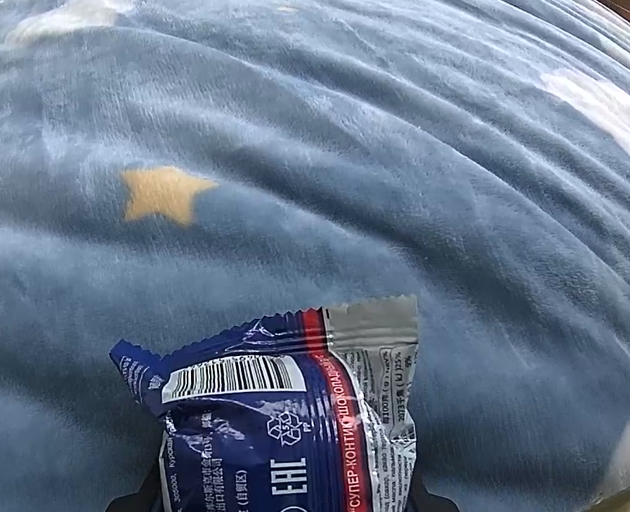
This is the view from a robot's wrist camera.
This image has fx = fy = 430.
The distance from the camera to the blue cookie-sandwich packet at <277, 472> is seven centimetres.
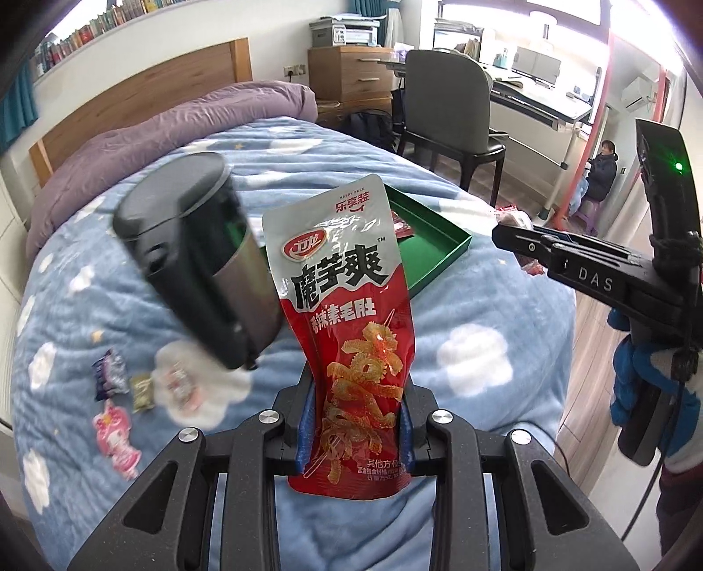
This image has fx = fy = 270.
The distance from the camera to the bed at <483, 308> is thirty-seven centimetres.
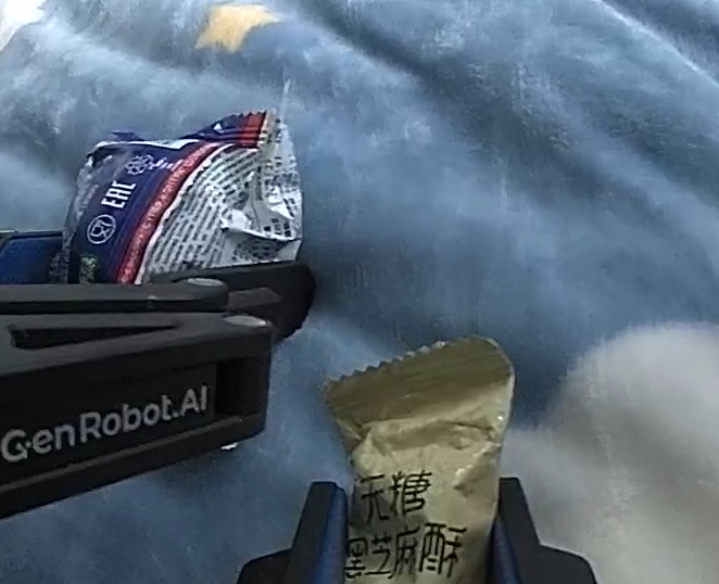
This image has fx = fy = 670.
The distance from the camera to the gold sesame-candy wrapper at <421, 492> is eleven centimetres.
